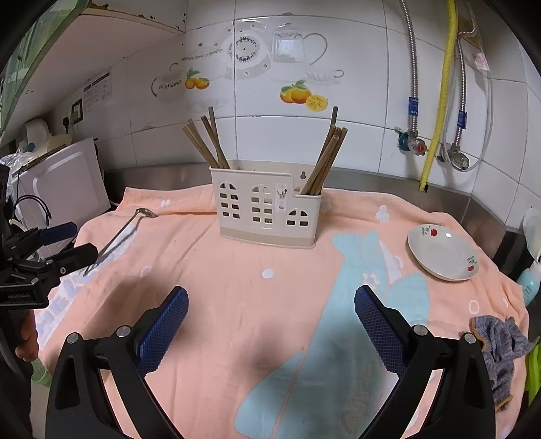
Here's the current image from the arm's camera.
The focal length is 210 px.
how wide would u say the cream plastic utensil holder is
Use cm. 18.6
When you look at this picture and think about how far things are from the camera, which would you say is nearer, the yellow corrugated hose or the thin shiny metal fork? yellow corrugated hose
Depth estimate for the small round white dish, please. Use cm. 33.5
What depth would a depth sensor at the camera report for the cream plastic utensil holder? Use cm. 35.1
